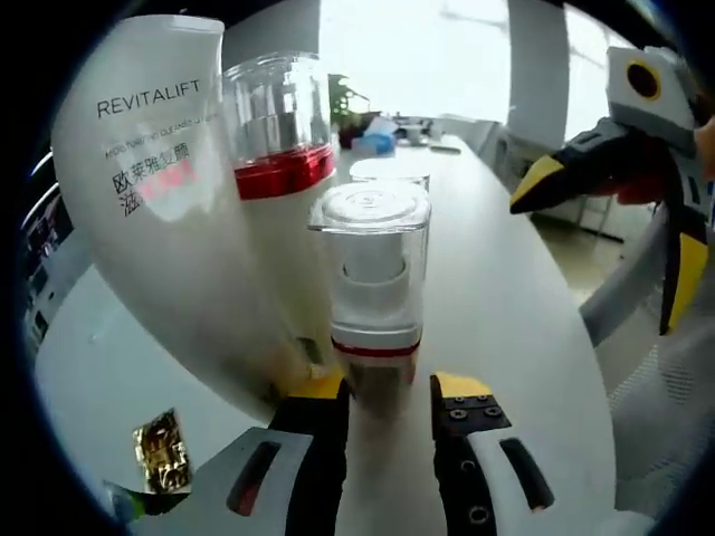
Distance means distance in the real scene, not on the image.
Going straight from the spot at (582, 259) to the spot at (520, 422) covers 2152 mm.
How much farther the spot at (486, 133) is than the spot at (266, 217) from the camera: 679 mm.
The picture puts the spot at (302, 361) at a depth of 105 mm.
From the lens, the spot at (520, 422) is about 107 mm away.
